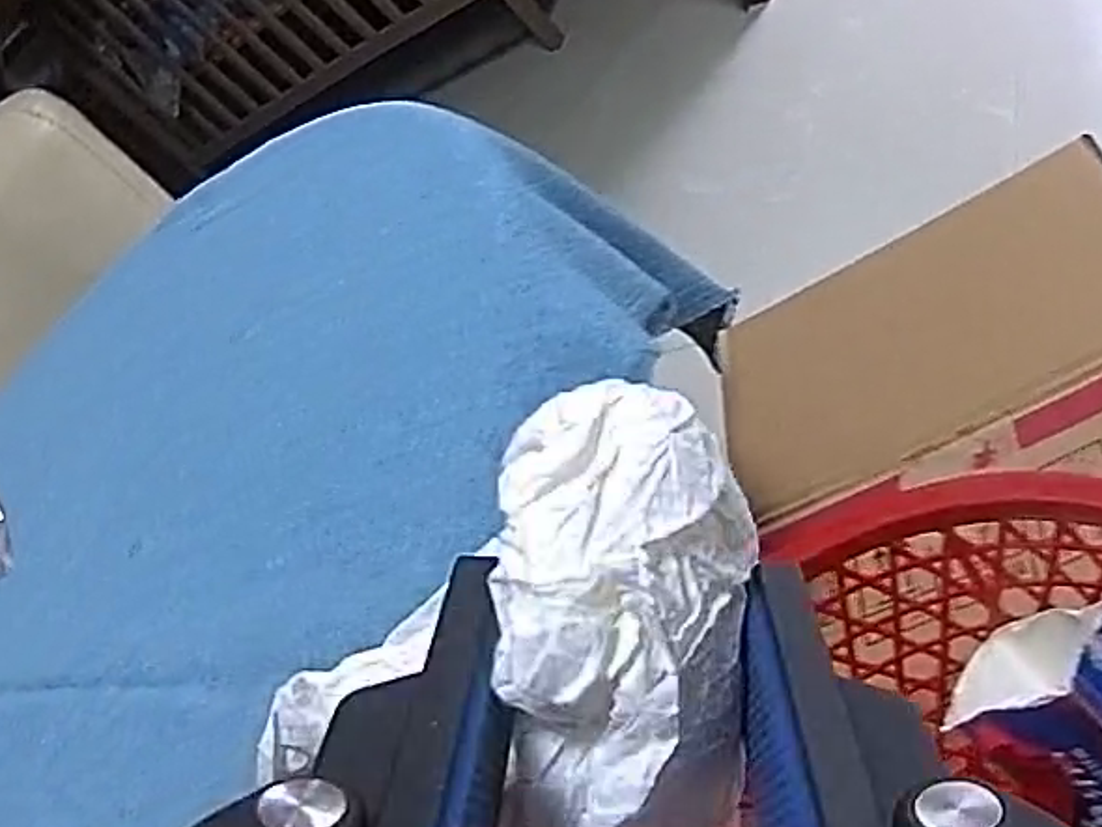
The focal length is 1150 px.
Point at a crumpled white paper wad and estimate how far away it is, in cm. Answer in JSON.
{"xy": [621, 613], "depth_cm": 10.2}
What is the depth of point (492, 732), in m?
0.096
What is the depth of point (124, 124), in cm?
289.4
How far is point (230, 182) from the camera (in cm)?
81.8
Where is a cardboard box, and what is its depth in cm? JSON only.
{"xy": [988, 331], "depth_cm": 49.0}
